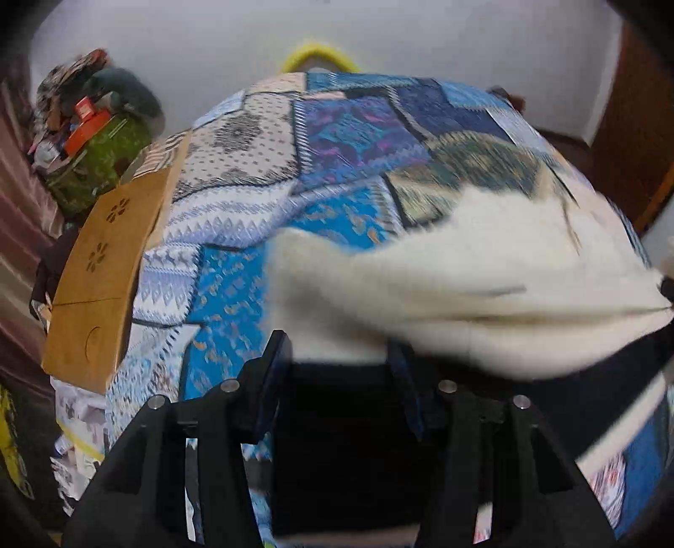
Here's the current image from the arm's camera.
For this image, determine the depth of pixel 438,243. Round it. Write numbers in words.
Seven inches.
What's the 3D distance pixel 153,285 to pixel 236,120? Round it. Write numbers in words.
Fourteen inches.
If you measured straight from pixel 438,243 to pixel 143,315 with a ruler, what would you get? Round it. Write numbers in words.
Thirteen inches.
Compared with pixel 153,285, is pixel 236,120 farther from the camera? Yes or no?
Yes.
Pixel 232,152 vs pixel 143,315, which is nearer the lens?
Pixel 143,315.
